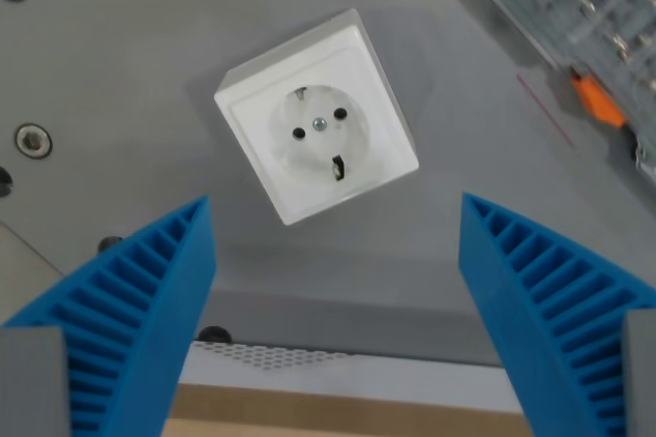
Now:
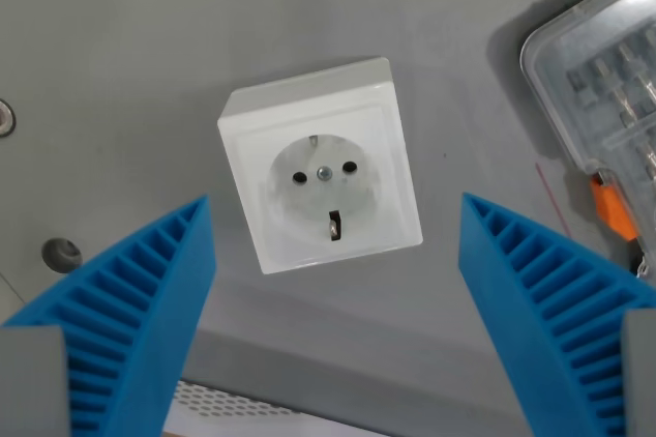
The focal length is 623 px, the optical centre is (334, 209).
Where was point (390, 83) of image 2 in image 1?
[354, 26]
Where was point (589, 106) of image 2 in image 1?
[547, 7]
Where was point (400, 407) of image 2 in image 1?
[446, 330]
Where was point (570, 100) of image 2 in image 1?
[530, 7]
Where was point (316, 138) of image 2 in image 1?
[301, 92]
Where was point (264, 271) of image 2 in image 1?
[285, 223]
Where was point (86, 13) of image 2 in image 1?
[86, 33]
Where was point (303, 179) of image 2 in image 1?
[302, 134]
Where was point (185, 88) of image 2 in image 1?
[185, 79]
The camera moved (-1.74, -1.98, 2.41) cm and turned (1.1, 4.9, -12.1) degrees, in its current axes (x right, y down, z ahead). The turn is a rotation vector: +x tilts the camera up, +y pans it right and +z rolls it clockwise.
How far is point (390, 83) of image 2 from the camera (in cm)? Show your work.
Same point in image 1: (354, 26)
Lens distortion: small
Corrected for the turn = (354, 26) rotated by (-1.1, -4.9, 12.1) degrees = (338, 42)
Parallax in x = 338 - 390 = -52 px
Pixels from centre = 338 - 334 = 4 px
Depth = (focal length * move right - pixels from centre * move ahead) / parallax = (623 * (-1.74) - 4 * 2.41) / (-52) = (-1084.02 - 9.64) / (-52) = -1093.66 / (-52) = 21.0 cm
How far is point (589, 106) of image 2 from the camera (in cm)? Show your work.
Same point in image 1: (547, 7)
Lens distortion: small
Corrected for the turn = (547, 7) rotated by (-1.1, -4.9, 12.1) degrees = (523, 67)
Parallax in x = 523 - 589 = -66 px
Pixels from centre = 523 - 334 = 189 px
Depth = (focal length * move right - pixels from centre * move ahead) / parallax = (623 * (-1.74) - 189 * 2.41) / (-66) = (-1084.02 - 455.49) / (-66) = -1539.51 / (-66) = 23.3 cm
